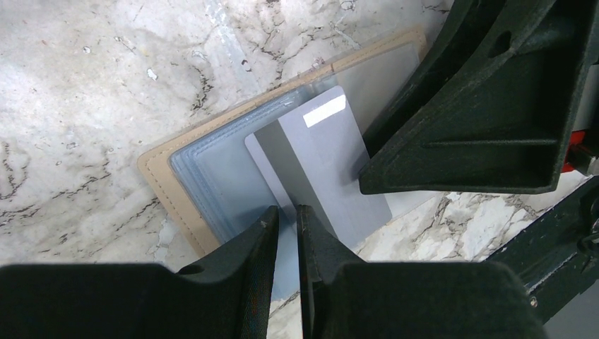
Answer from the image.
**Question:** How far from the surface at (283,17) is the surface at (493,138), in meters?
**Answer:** That's roughly 0.107 m.

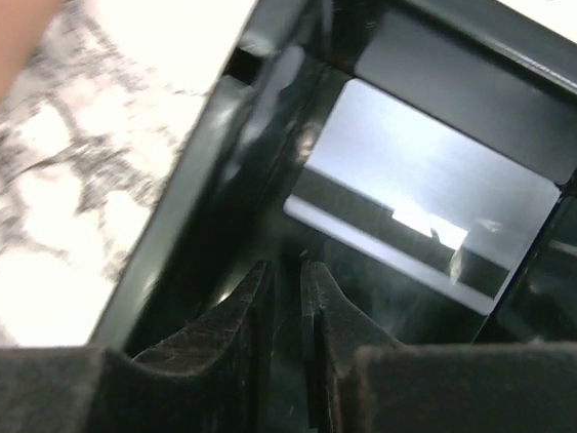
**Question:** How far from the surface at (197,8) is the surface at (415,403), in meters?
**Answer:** That's roughly 0.168 m.

